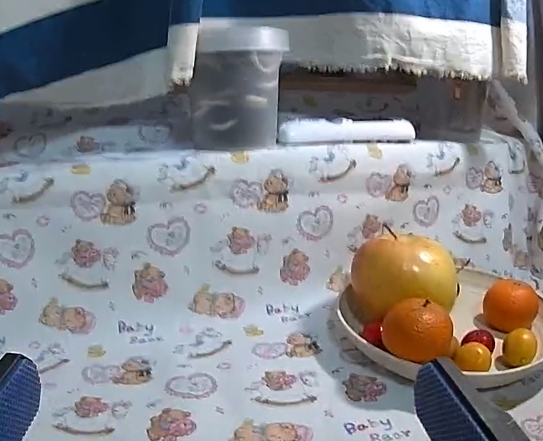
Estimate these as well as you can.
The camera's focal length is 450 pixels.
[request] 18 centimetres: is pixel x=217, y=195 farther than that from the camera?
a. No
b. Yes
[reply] b
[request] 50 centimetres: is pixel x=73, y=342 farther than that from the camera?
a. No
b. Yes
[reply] a
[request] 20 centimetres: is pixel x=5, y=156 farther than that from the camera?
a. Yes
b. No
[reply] a
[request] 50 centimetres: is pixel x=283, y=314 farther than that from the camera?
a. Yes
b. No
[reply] b
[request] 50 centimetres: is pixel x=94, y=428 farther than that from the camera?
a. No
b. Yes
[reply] a
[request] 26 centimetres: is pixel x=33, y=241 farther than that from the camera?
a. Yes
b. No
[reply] a
